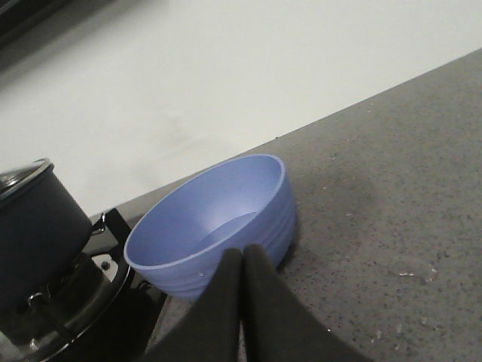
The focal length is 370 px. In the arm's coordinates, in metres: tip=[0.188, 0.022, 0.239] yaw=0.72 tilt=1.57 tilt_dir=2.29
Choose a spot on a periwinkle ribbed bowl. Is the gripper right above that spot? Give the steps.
Periwinkle ribbed bowl: at (215, 226)
Where the gripper would land: below the picture
Error right in the picture ≈ -0.077 m
Error up in the picture ≈ 0.231 m
Picture right, in the arm's axes = (cos(yaw), sin(yaw)) = (cos(0.72), sin(0.72)) = (0.752, 0.659)
Picture up, in the arm's axes = (-sin(yaw), cos(yaw)) = (-0.659, 0.752)
Move = error right * picture right + error up * picture up = -0.077 * (0.752, 0.659) + 0.231 * (-0.659, 0.752) = (-0.210, 0.123) m
Goal = tip + move = (0.188, 0.022) + (-0.210, 0.123) = (-0.022, 0.145) m
Distance to move = sqrt((-0.210)^2 + 0.123^2) = 0.243 m
Lined up (within 0.02 m)? 0.243 >= 0.02, so no
